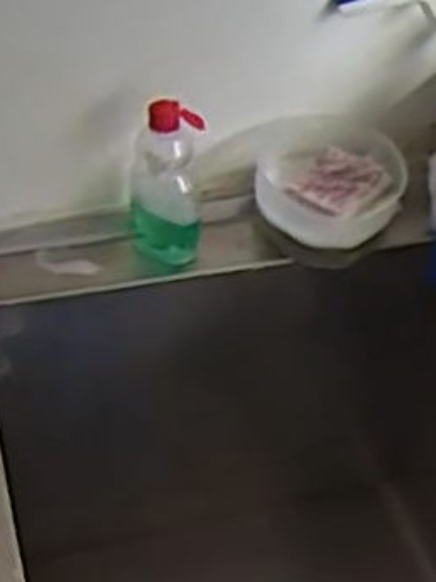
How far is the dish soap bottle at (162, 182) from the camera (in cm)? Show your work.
Opposite edges: (170, 98), (162, 264)
Physical size ≈ 15.0 cm
Apparent size = √((170 - 162)² + (264 - 98)²) = 166 px
Focal length ≈ 1090 px
Distance = focal length · physical size / apparent size = 1090 · 15.0 / 166 = 98.5 cm
